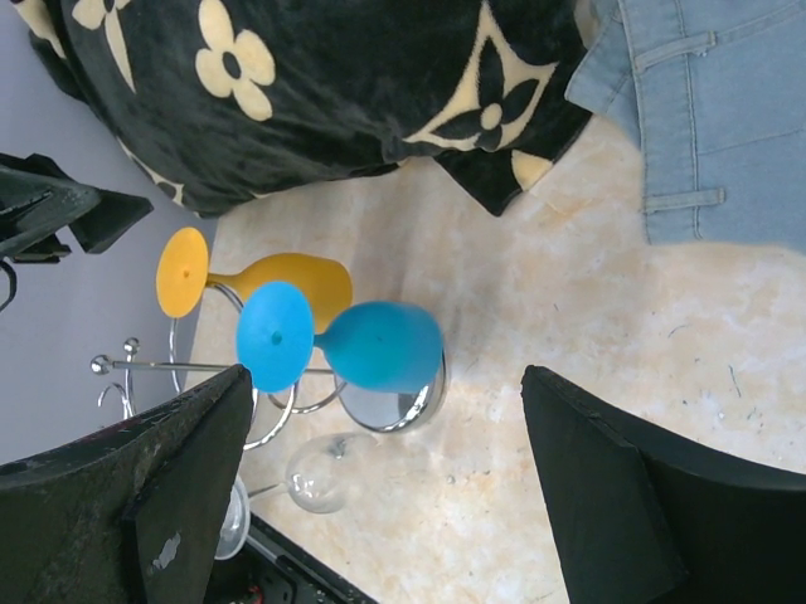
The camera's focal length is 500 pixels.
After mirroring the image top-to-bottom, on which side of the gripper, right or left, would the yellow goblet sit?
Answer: left
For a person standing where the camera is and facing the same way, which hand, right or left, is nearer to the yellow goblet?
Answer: left
